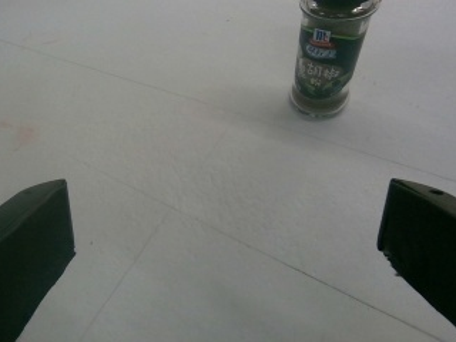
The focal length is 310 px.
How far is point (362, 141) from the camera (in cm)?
21.1
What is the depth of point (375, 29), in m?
0.276
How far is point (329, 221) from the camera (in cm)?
18.4
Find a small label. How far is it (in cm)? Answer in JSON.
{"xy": [328, 53], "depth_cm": 18.4}
